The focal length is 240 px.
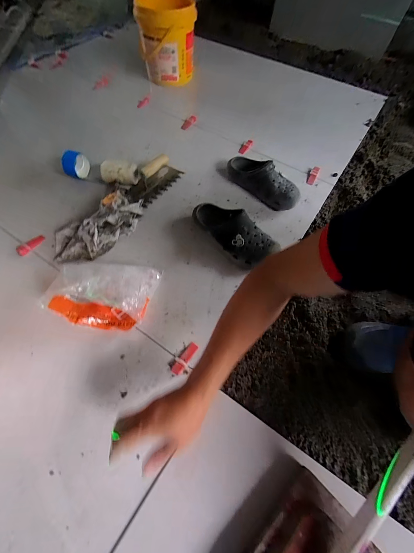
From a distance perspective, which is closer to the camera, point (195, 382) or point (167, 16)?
point (195, 382)

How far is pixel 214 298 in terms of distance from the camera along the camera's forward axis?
0.596m

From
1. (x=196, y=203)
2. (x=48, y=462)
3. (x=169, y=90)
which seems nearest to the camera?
(x=48, y=462)

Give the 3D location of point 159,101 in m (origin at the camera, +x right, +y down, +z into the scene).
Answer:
(-0.192, -0.709, 0.962)

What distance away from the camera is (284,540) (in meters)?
0.349

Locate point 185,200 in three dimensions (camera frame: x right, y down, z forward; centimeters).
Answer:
(-6.7, -23.1, 72.6)

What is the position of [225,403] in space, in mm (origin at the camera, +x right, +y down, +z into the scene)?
(37, 256, 478)

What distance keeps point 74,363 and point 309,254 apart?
0.516 m

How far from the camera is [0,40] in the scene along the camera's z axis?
107.5 cm

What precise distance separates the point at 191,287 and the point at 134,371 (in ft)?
0.763

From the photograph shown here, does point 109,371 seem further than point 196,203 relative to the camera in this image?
No

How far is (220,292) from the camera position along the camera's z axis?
1.985 ft

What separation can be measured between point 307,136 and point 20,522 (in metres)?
1.392

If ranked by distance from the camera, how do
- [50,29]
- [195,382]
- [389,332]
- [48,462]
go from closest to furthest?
[195,382] < [48,462] < [389,332] < [50,29]

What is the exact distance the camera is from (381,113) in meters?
1.095

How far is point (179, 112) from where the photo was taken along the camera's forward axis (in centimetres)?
95.6

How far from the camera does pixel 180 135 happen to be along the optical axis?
93.3cm

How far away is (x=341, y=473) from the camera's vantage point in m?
0.429

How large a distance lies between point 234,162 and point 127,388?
2.387 feet

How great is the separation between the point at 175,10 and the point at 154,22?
9.0 cm

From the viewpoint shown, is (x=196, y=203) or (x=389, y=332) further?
(x=196, y=203)

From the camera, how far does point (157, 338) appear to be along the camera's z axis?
1.765 feet

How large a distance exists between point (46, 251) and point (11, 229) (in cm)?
12.6
